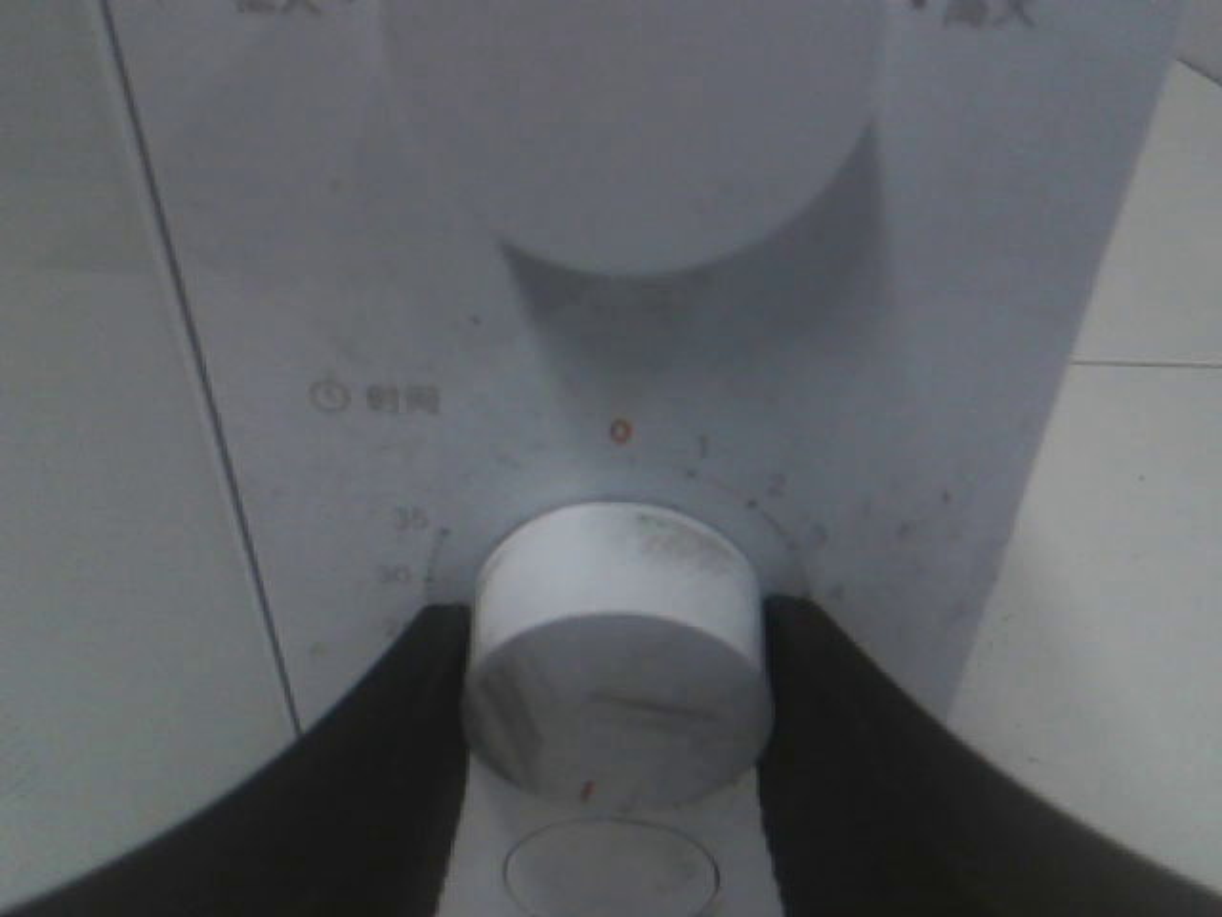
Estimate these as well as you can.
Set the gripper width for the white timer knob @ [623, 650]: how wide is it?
1.3 in
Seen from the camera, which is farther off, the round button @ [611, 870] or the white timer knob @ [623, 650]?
the round button
